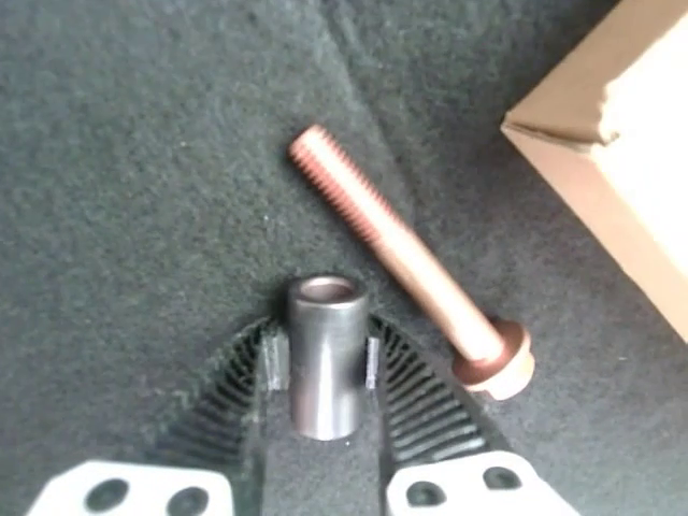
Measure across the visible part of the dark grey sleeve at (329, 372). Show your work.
Real size ≈ 4.1 cm
Opposite edges: (327, 275), (331, 440)
Size in pixels = √((331 - 327)² + (440 - 275)²) = 165 px
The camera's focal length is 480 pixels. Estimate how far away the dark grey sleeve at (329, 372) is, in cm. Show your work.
Distance from the camera = focal length × real size / size in pixels = 480 × 4.1 / 165 = 11.9 cm
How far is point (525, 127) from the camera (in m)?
0.10
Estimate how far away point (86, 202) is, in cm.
10.3
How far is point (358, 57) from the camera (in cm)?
10.2
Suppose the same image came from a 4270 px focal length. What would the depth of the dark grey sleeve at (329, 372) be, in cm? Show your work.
Distance from the camera = focal length × real size / size in pixels = 4270 × 4.1 / 165 = 106.1 cm
